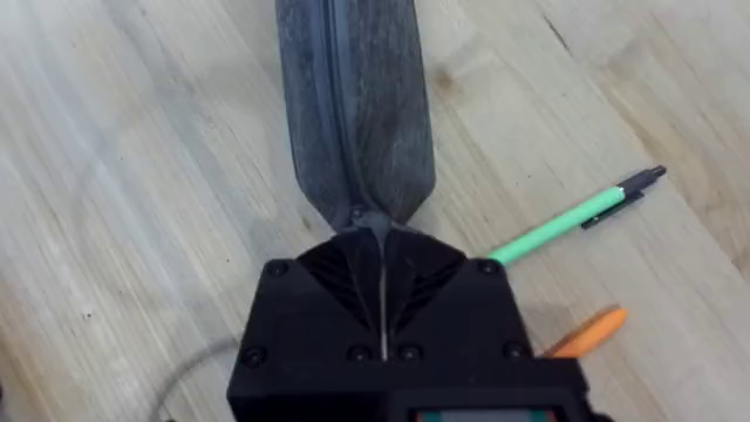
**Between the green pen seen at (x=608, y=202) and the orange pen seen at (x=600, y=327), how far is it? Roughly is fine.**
around 8 centimetres

